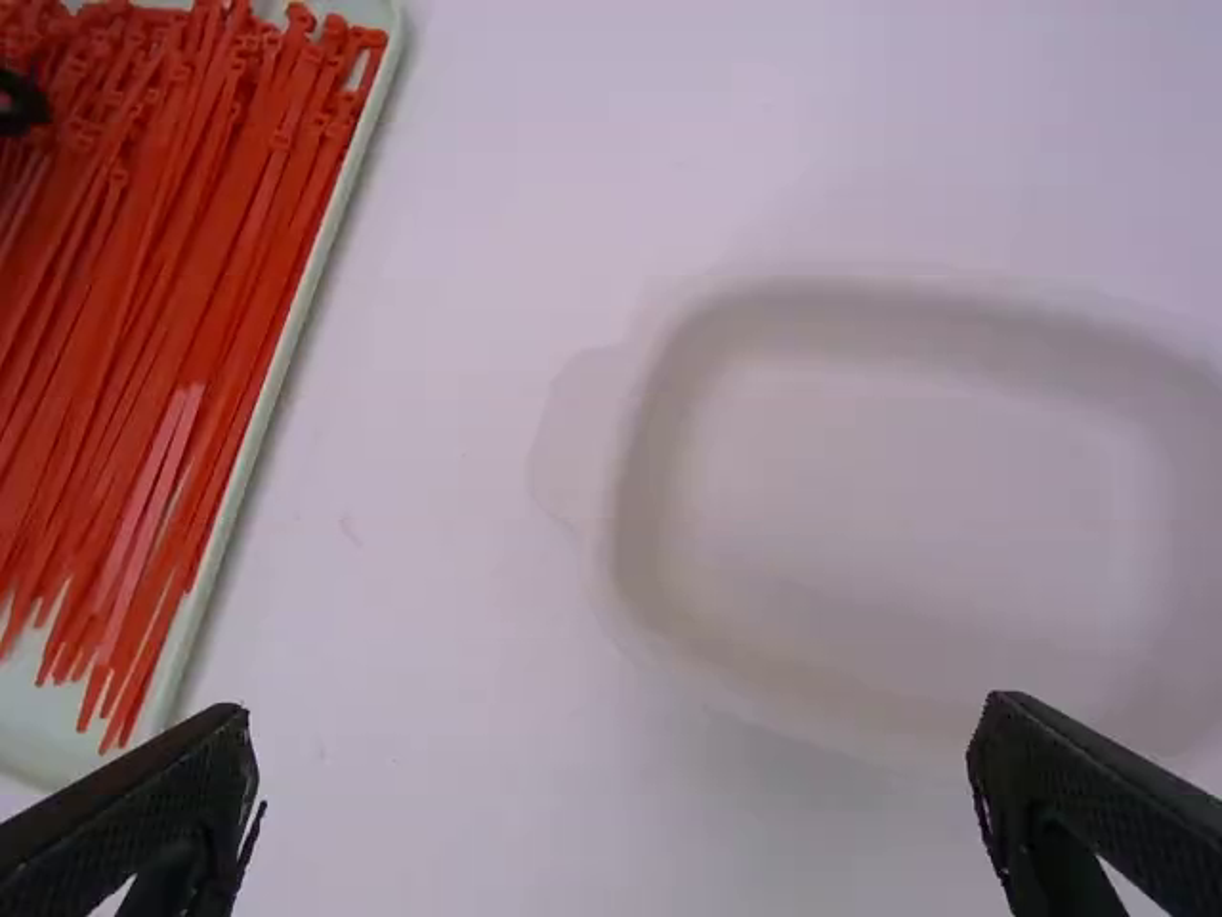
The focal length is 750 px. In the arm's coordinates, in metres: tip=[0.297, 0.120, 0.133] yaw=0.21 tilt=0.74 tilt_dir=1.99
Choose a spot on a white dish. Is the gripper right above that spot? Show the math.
White dish: at (896, 497)
Where the gripper would land: (707, 703)
Offset right in the image ≈ 0.064 m
Offset up in the image ≈ 0.066 m
Image right, in the arm's axes = (cos(yaw), sin(yaw)) = (cos(0.21), sin(0.21)) = (0.978, 0.208)
Image up, in the arm's axes = (-sin(yaw), cos(yaw)) = (-0.208, 0.978)
Move = offset right × image right + offset up × image up = 0.064 × (0.978, 0.208) + 0.066 × (-0.208, 0.978) = (0.049, 0.078) m
Goal = tip + move = (0.297, 0.120) + (0.049, 0.078) = (0.346, 0.198) m
Distance to move = √(0.049² + 0.078²) = 0.092 m
Lined up (within 0.02 m)? 0.092 ≥ 0.02, so no
